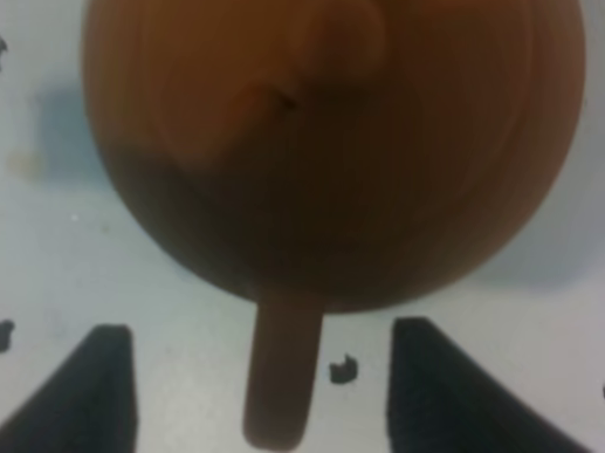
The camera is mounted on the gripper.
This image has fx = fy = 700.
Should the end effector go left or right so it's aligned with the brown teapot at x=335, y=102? right
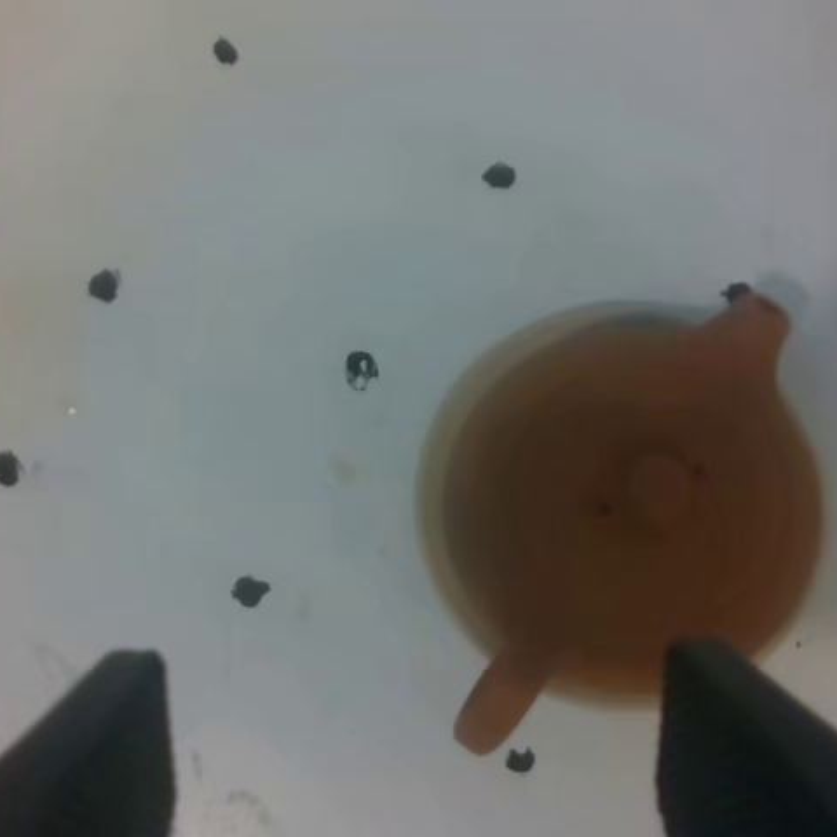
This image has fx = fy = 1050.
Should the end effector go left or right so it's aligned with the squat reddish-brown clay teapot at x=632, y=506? right
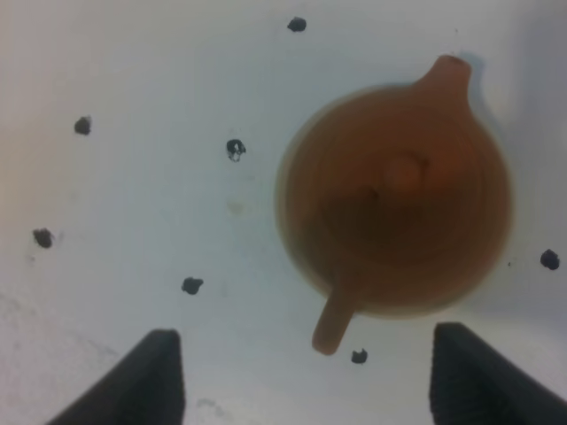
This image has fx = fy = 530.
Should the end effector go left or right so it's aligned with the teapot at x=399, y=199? right
